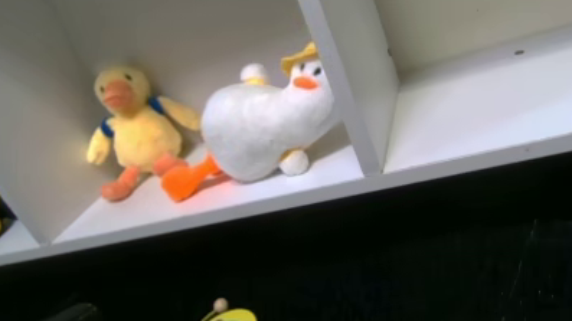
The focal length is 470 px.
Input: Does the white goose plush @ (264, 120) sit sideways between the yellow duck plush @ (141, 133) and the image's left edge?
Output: no
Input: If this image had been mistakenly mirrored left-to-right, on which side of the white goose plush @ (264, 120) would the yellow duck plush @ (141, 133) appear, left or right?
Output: right
